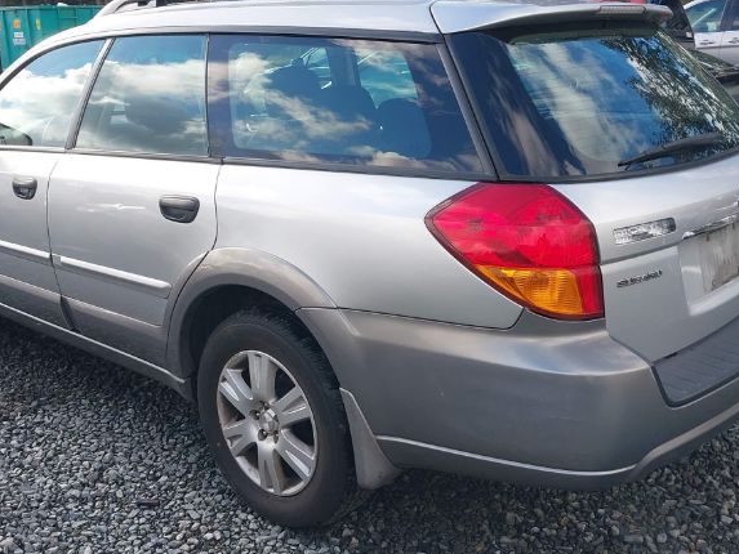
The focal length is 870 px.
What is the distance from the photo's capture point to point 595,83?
264cm

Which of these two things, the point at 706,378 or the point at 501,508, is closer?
the point at 706,378

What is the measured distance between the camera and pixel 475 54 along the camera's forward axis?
8.15 ft

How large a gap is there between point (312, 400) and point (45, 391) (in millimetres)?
2050

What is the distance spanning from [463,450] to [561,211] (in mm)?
711

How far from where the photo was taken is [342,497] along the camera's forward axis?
9.11ft

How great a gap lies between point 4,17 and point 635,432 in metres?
28.2

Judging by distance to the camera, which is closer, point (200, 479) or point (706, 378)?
point (706, 378)

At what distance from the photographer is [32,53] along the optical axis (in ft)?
13.3

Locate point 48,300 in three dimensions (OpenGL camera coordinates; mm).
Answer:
(-1403, -104, -3768)

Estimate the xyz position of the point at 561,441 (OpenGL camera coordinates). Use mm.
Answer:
(501, -430, -2298)

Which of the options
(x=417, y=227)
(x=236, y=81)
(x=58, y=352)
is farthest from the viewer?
(x=58, y=352)

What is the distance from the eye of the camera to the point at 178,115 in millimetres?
3172

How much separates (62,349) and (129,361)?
1.42 m

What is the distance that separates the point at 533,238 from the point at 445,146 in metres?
0.39

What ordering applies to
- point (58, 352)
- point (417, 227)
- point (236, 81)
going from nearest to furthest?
point (417, 227)
point (236, 81)
point (58, 352)

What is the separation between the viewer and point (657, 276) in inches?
94.5

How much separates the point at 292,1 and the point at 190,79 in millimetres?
477

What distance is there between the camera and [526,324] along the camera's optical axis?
90.2 inches

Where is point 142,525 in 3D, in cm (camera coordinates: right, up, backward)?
(-80, -87, -305)

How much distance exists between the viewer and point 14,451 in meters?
3.58

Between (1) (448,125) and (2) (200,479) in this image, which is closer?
(1) (448,125)

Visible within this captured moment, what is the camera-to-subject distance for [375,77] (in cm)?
269
